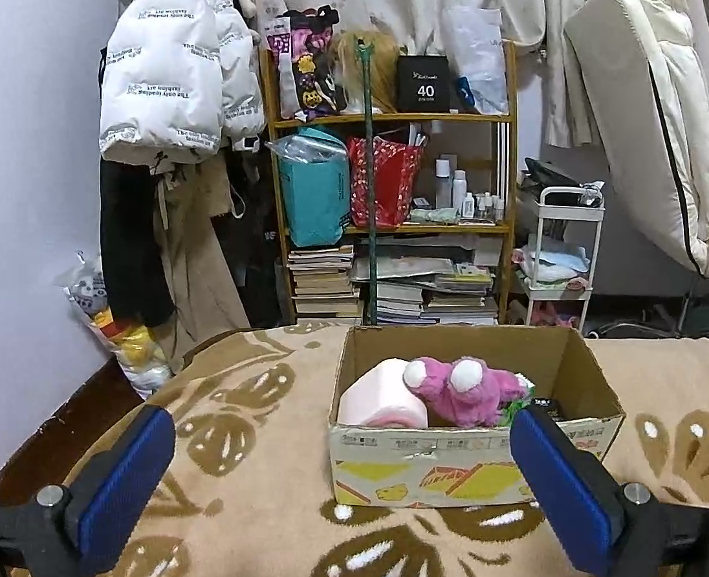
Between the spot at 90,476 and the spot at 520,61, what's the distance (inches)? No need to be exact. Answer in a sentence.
It comes to 57 in.
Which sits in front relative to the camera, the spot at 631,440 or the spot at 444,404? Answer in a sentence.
The nearer one is the spot at 444,404.
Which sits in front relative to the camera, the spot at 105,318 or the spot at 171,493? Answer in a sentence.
I'd say the spot at 171,493.
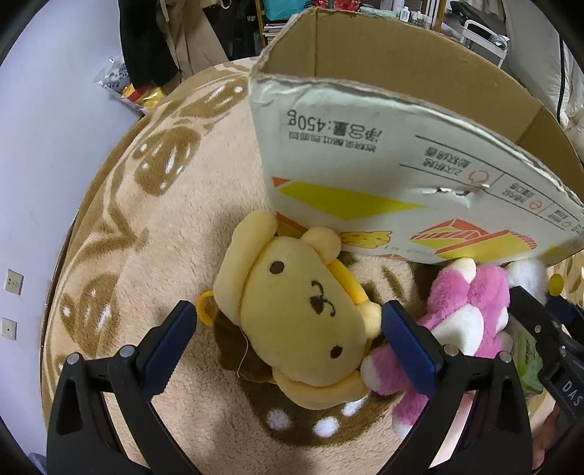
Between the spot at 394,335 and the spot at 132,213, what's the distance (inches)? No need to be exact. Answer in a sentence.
It comes to 9 in.
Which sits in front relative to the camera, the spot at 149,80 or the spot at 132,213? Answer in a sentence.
The nearer one is the spot at 132,213.
